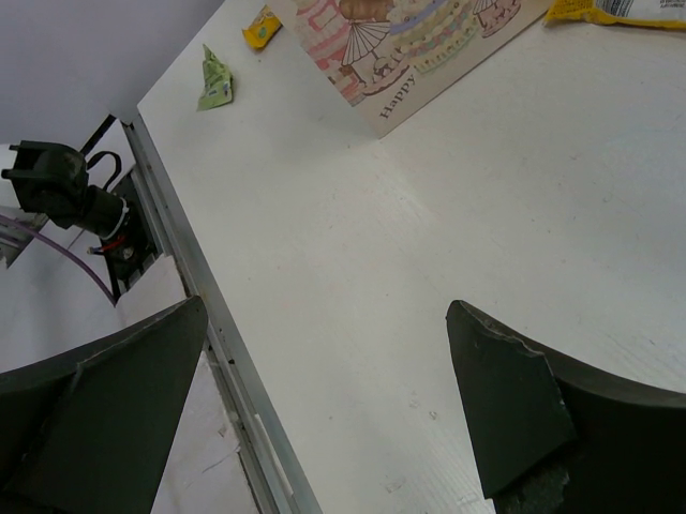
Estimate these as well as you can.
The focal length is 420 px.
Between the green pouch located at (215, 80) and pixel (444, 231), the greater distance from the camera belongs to the green pouch located at (215, 80).
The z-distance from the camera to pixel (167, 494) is 372 mm.
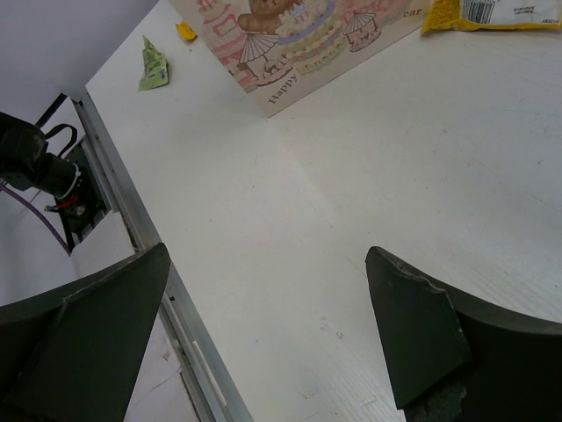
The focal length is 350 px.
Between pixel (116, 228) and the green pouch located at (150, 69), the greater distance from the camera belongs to the green pouch located at (150, 69).
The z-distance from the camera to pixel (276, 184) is 382 mm.
